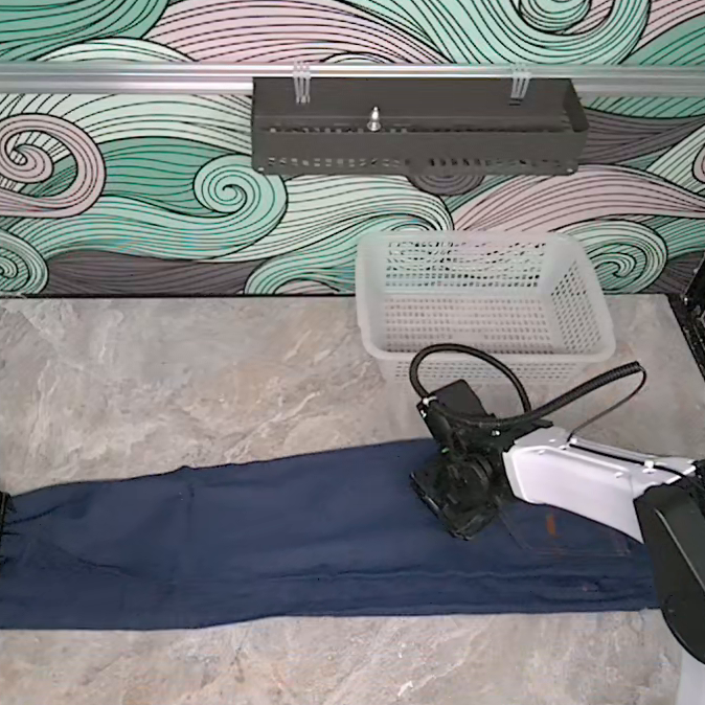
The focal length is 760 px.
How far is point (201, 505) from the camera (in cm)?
98.9
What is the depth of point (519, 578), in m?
0.945
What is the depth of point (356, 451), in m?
1.055
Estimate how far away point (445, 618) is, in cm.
90.6
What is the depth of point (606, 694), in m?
0.847
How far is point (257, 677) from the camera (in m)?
0.860
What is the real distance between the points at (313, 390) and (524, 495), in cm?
47.3
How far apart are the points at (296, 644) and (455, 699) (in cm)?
18.7
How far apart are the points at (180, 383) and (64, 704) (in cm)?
46.6
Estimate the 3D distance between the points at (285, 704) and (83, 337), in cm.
64.4
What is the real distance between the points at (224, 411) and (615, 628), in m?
0.580
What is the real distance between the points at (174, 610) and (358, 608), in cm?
21.9
